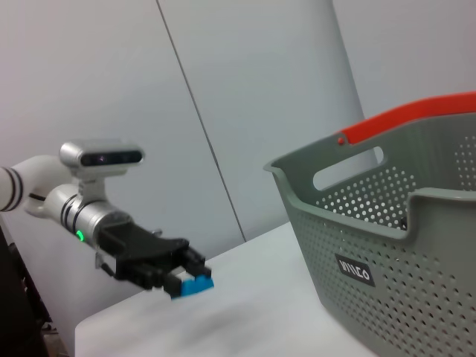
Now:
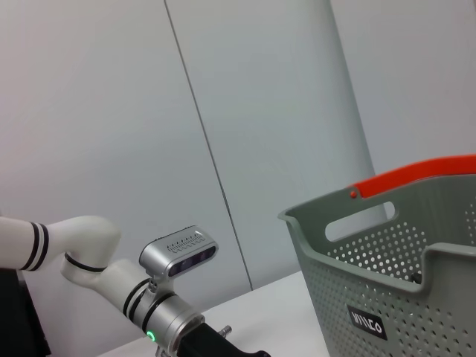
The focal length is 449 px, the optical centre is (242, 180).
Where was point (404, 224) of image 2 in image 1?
[393, 168]
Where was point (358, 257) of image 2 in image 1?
[347, 205]
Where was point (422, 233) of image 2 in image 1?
[412, 176]
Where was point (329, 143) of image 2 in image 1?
[317, 89]
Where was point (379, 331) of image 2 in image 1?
[367, 278]
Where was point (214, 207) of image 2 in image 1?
[202, 161]
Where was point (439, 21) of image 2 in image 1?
out of view
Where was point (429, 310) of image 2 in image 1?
[416, 256]
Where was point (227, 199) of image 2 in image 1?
[215, 153]
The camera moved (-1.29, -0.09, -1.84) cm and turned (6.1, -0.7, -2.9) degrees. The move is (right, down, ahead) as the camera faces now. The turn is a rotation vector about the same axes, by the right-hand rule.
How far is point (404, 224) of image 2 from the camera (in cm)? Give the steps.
Same point in image 1: (393, 168)
Lens distortion: small
With the camera's turn undone = (393, 168) rotated by (-6.1, 0.7, 2.9) degrees = (399, 224)
Shift in x = 399 − 404 = -5 px, too small to triangulate
Estimated depth ≈ 63.8 cm
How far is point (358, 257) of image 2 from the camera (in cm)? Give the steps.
Same point in image 1: (347, 205)
Lens distortion: small
With the camera's turn undone = (347, 205) rotated by (-6.1, 0.7, 2.9) degrees = (351, 259)
Shift in x = 351 − 358 = -7 px, too small to triangulate
Estimated depth ≈ 62.4 cm
